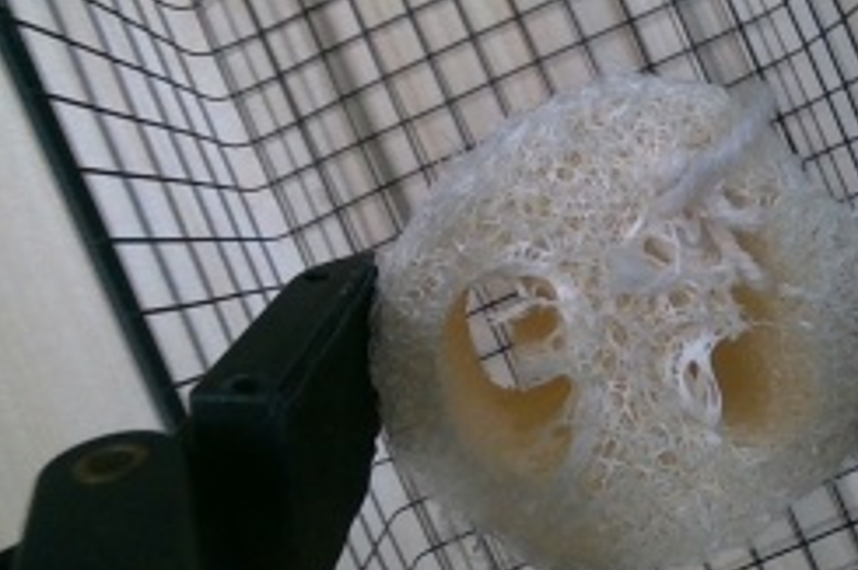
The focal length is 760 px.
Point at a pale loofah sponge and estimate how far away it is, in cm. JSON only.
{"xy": [628, 246], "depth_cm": 8.1}
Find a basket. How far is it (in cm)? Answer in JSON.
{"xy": [288, 1], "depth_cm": 20.1}
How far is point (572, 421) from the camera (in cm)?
8.3
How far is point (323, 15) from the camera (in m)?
0.20
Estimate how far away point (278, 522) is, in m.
0.07
